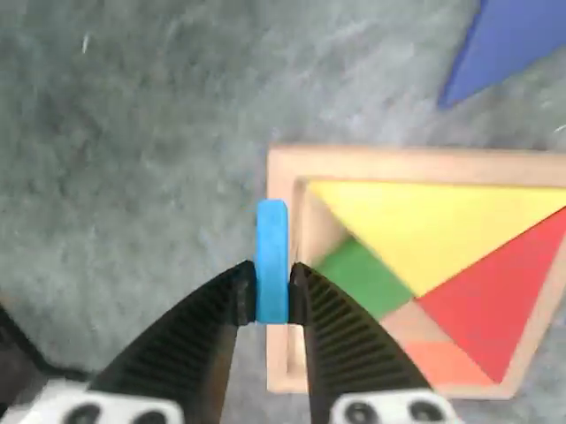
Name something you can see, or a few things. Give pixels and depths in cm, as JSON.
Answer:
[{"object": "red triangle", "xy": [495, 292], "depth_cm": 16.6}, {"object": "square wooden tray", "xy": [281, 164], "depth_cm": 14.1}, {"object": "yellow triangle", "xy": [433, 222], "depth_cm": 14.8}, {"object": "dark blue triangle", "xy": [504, 40], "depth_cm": 11.9}]

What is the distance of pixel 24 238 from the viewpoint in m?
0.171

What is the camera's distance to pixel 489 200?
5.63 inches

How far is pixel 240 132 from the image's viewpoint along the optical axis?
0.479 ft

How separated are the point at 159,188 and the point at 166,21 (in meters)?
0.060

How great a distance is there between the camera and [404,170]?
0.457 feet

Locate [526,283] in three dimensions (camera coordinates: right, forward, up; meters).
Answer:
(0.100, 0.163, -0.030)

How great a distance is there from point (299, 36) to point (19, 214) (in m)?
0.132

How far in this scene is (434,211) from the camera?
14.6cm

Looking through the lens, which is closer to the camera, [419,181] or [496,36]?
[496,36]

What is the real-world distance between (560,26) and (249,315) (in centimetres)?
12.4

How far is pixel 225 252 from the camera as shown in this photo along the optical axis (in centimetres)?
17.1

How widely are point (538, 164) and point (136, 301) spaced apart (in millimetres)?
171

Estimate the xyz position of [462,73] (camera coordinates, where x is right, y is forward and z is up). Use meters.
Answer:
(0.056, 0.124, 0.041)

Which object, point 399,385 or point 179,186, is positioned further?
point 179,186

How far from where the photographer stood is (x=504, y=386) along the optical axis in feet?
0.636

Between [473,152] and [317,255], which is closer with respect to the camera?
[473,152]

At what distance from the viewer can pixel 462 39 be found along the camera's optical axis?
5.07 inches
